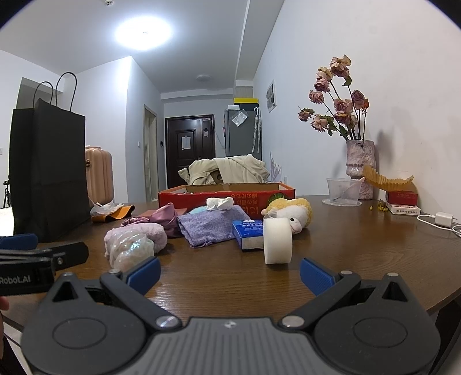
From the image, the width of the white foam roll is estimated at 0.03 meters.
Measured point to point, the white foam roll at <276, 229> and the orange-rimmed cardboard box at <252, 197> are 0.24 meters apart.
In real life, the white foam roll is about 0.06 meters long.
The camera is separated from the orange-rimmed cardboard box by 0.48 meters.
